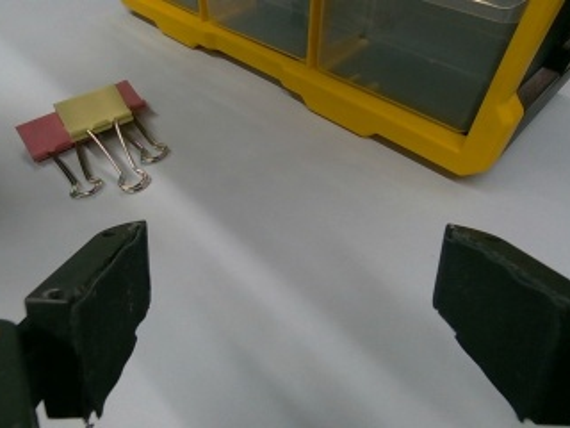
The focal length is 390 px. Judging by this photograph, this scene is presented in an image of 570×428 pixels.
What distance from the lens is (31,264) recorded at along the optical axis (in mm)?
200

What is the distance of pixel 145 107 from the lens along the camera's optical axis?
0.957 feet

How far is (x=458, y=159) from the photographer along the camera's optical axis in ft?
0.750

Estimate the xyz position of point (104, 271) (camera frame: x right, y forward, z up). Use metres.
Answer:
(-0.035, 0.071, -0.011)

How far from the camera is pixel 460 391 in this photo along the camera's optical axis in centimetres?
16.1

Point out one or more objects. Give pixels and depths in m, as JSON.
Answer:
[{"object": "red binder clip", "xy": [47, 136], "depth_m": 0.247}]

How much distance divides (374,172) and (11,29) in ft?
1.354

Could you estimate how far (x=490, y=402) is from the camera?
0.521 ft

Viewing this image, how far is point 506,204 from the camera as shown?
8.85 inches

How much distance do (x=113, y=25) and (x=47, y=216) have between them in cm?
25.9

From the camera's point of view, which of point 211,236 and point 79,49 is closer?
point 211,236

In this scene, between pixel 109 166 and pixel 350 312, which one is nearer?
pixel 350 312

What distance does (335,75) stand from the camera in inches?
10.52

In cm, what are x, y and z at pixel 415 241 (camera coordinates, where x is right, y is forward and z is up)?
(6.8, 20.9, -1.4)

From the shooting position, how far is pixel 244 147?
10.24 inches

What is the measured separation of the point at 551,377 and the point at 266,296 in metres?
0.130

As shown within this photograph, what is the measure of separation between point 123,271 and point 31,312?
0.022 meters

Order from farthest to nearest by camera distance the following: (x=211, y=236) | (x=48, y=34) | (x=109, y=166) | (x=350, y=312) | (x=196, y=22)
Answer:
(x=48, y=34) > (x=196, y=22) > (x=109, y=166) > (x=211, y=236) > (x=350, y=312)
